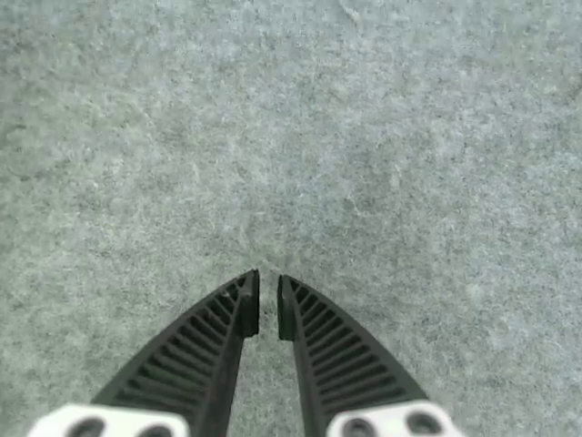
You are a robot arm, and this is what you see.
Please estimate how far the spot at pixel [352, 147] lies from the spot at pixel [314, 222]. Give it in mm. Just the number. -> 50
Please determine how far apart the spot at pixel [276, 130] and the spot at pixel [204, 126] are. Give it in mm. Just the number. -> 38
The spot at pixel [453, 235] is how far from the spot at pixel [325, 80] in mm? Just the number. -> 113
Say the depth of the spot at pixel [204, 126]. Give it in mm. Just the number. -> 215
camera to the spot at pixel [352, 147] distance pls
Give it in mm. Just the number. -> 226
